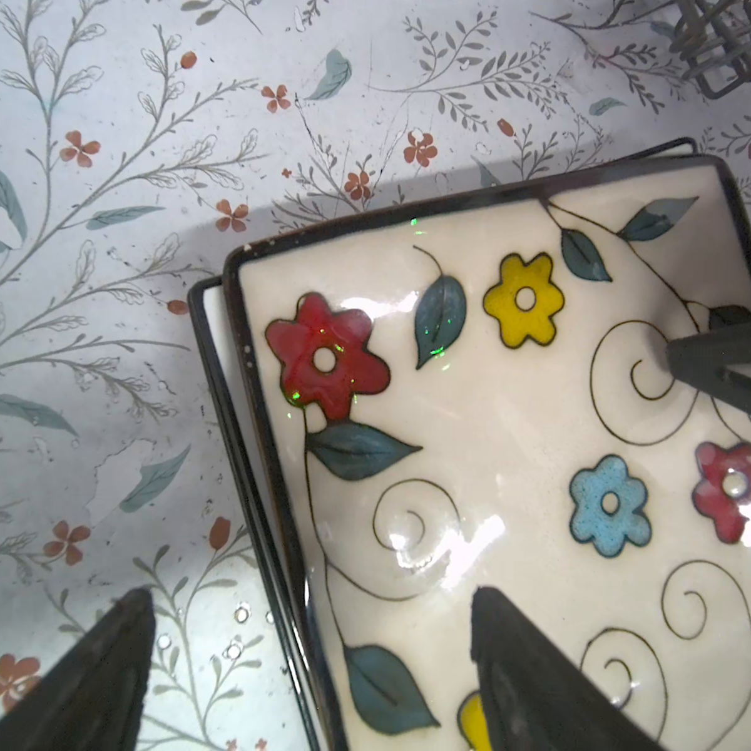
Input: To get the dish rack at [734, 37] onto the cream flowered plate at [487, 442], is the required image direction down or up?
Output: down
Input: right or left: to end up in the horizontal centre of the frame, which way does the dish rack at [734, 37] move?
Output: left
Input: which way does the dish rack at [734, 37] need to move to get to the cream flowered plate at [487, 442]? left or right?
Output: left
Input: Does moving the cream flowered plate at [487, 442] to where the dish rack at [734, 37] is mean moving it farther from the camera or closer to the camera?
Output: farther
